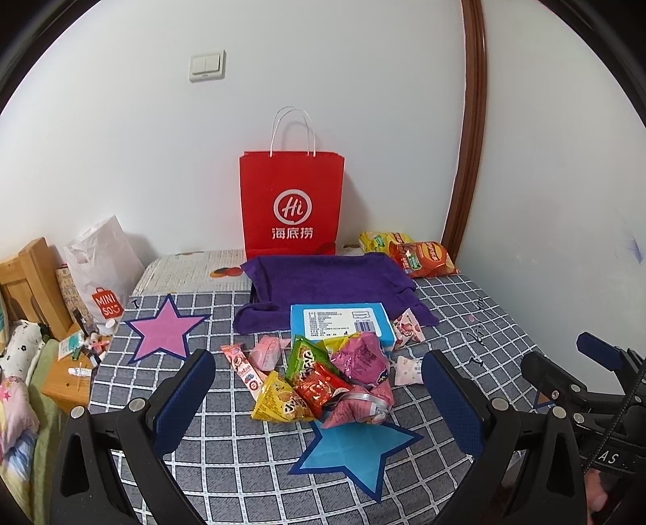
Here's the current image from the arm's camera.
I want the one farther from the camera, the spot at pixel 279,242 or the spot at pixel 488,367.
The spot at pixel 279,242.

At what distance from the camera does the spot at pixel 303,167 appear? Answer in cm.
Approximately 48cm.

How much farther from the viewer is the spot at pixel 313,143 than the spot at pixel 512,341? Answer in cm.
Approximately 16cm.

